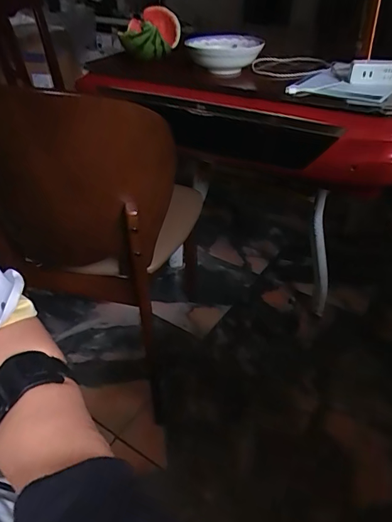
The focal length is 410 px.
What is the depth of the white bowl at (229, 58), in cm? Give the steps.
Edges: (184, 44), (265, 44)
Actual span ≈ 20.7 cm
Span in the image = 265 − 184 = 81 px
Distance = focal length × actual span ÷ span in the image = 410 × 20.7 ÷ 81 = 104.8 cm
